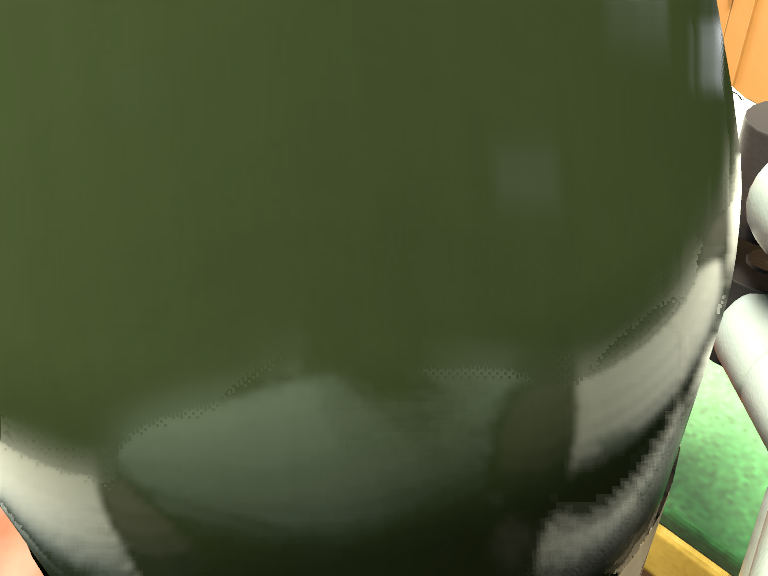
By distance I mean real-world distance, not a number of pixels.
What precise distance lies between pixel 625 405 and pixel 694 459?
6.56 inches

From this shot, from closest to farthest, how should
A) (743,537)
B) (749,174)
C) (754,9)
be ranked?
(749,174), (743,537), (754,9)

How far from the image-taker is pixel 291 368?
0.121ft

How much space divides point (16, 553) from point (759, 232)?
22.1 centimetres

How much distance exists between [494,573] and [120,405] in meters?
0.027

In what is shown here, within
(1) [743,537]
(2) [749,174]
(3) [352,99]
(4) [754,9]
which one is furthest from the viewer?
(4) [754,9]

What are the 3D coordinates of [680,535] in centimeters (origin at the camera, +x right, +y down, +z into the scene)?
(7.5, 6.2, 18.2)

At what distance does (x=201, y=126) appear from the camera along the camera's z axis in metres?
0.033

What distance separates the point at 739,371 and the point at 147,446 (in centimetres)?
8.9

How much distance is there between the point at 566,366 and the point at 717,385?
193 millimetres

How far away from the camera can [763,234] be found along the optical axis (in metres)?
0.093

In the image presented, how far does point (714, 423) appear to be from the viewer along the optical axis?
0.201 m

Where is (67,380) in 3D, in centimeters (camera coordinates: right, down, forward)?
(-1.7, 0.5, 3.9)

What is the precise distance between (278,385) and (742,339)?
0.284 ft

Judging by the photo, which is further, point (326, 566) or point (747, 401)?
point (747, 401)

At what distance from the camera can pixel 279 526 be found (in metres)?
0.042

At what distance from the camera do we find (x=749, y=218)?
97mm

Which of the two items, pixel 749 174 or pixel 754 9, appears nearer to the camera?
pixel 749 174

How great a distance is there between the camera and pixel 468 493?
0.139 feet

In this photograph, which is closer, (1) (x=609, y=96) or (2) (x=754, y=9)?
(1) (x=609, y=96)

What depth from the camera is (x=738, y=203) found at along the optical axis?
53mm

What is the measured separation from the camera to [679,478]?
18.9cm

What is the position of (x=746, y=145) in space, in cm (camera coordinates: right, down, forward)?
(5.0, -1.9, 9.9)
